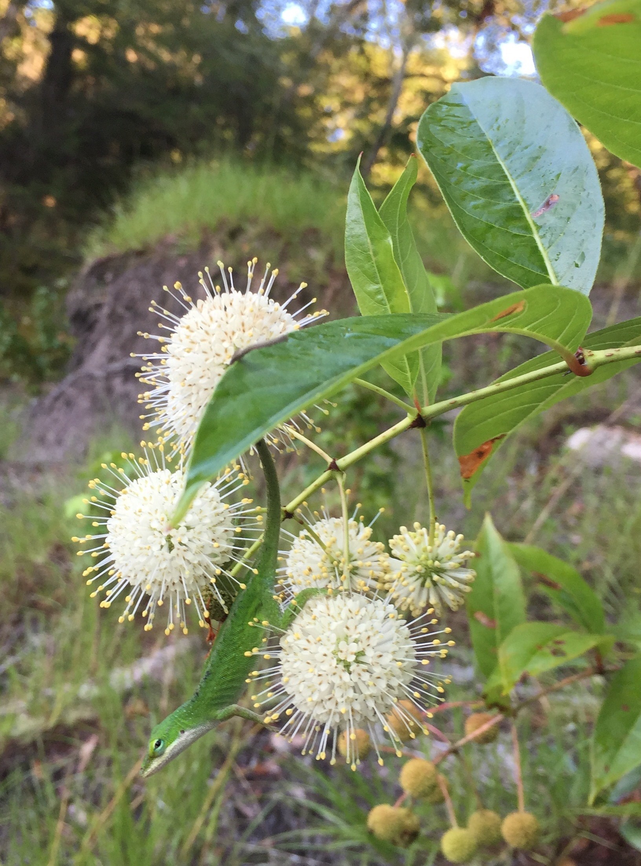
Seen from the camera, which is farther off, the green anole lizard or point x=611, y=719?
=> point x=611, y=719
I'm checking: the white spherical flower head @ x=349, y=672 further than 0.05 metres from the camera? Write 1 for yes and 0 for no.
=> 1
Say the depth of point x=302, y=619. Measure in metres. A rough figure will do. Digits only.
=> 0.12
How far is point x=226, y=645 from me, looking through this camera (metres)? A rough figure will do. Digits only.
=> 0.12
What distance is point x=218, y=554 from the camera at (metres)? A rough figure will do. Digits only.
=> 0.12
